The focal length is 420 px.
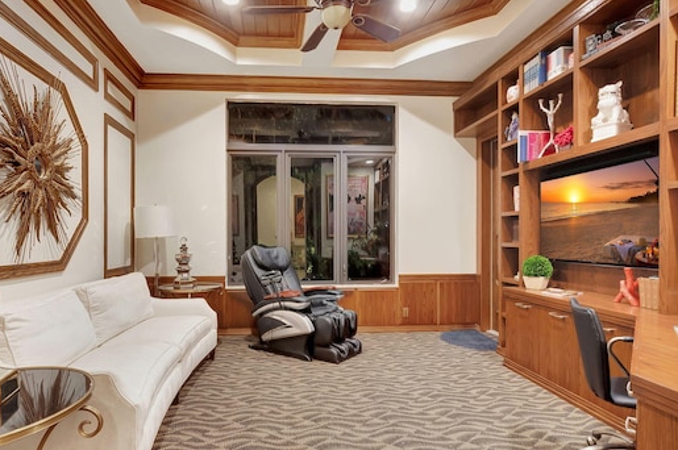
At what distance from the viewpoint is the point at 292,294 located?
4.17 meters

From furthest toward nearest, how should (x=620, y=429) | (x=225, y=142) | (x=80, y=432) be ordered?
1. (x=225, y=142)
2. (x=620, y=429)
3. (x=80, y=432)

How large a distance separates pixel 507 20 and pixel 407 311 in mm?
3225

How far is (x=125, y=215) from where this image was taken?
171 inches

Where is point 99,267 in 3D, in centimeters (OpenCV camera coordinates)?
(-216, 39, 357)

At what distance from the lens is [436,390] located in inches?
126

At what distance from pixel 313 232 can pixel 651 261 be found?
336 cm

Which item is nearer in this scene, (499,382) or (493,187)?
(499,382)

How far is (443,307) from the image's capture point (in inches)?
207

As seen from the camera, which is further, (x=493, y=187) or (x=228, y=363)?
(x=493, y=187)

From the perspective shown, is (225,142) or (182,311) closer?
(182,311)

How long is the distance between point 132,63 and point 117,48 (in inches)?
16.6

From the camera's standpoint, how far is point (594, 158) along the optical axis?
3403 mm

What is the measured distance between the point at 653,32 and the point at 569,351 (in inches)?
84.2

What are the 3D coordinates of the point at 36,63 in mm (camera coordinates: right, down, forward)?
(-2004, -1065, 2654)

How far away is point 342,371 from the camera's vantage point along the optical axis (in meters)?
3.58

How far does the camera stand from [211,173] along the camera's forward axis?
4.89m

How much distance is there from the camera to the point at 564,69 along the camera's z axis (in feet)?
11.5

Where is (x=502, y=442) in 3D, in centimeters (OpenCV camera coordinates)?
(92, 123, 237)

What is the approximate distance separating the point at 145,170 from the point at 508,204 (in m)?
4.03

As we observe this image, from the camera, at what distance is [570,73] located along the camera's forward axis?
135 inches

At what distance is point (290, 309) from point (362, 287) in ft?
4.68

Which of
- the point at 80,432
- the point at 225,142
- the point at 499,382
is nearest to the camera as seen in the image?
the point at 80,432
